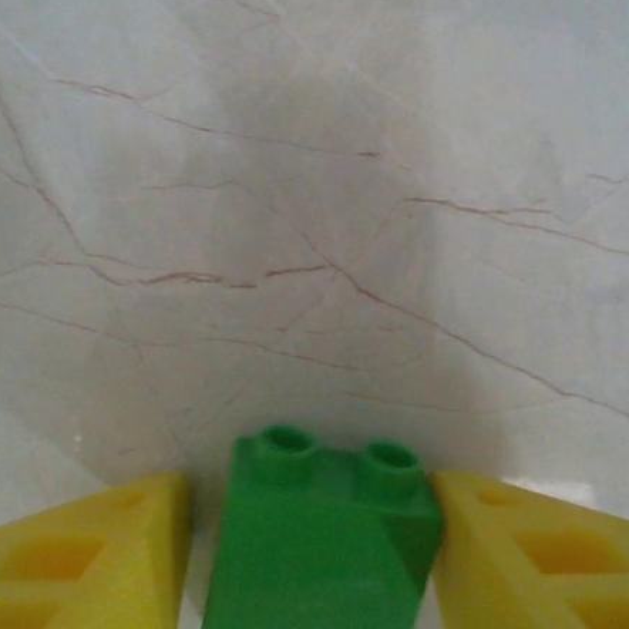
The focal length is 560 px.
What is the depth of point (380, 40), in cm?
7.9
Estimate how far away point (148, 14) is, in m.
0.077
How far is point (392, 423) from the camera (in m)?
0.092
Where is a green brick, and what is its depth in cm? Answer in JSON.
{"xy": [319, 537], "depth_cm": 7.7}
